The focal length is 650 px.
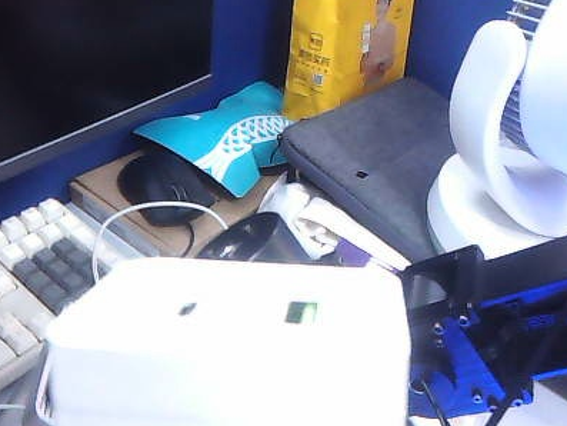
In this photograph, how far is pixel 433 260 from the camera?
35.7 centimetres

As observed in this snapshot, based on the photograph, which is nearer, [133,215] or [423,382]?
[423,382]

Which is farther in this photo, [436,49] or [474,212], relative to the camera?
[436,49]

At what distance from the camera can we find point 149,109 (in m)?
0.569

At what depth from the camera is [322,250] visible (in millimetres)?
612

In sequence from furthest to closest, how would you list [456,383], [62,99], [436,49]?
[436,49] > [62,99] > [456,383]

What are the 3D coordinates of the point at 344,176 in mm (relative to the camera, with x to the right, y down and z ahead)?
(62, -37, 652)

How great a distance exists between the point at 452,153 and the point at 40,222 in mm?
443

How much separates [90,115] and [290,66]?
0.354m

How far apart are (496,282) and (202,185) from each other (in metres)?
0.427

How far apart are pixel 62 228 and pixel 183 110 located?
23.6 centimetres

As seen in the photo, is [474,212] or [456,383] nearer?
[456,383]

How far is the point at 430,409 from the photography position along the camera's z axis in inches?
12.44

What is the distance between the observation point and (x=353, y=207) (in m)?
0.644

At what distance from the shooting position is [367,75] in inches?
31.98

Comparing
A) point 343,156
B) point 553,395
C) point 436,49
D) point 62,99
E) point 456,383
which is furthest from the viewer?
point 436,49

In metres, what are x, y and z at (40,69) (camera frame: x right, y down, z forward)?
(-0.170, -0.101, 0.454)

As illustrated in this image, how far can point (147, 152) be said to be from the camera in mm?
749

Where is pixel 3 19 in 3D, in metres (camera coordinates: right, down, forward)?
(-0.178, -0.123, 0.412)

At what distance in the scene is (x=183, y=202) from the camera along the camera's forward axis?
0.665 m

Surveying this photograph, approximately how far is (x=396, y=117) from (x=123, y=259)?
0.358 meters

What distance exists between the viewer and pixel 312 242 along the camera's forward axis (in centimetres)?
62.2

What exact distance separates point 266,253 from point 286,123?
0.481m
